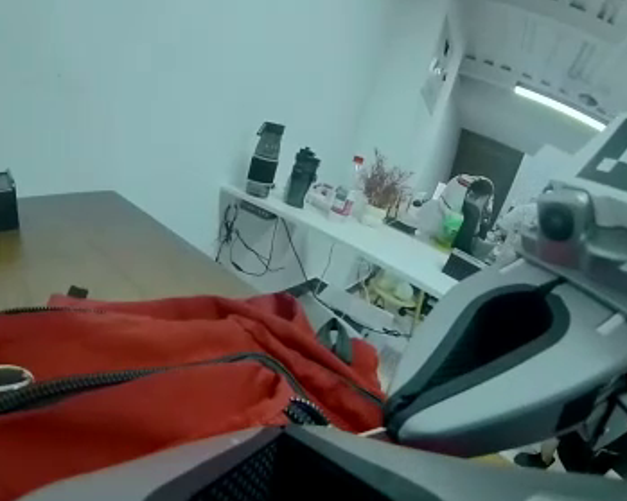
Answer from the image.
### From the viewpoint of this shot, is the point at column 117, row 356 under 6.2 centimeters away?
No.

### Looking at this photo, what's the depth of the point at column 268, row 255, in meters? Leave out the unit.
1.130

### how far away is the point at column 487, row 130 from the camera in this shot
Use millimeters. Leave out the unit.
3825

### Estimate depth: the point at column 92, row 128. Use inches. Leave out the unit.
20.3

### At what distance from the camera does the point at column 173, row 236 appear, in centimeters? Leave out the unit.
47.7

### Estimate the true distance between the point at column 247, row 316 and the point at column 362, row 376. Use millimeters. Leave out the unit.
134

